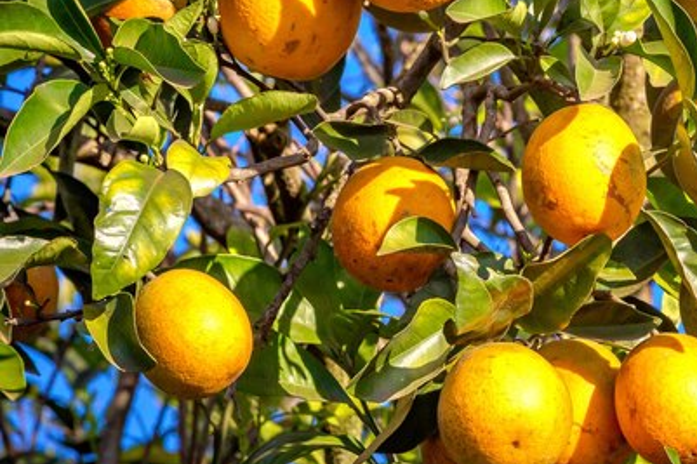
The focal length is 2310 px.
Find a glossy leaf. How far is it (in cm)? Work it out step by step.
Location: (136, 225)
Opposite edges: (96, 299), (160, 172)
Size in the image = sqrt((160 - 96)^2 + (299 - 172)^2) = 142 px
Physical size ≈ 6.9 cm
Depth = focal length * physical size / size in the image = 2310 * 6.9 / 142 = 112.2 cm
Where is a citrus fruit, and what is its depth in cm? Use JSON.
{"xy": [289, 7], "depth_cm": 120.1}
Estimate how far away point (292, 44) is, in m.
1.208
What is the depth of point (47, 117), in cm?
116.6
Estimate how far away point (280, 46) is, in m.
1.206
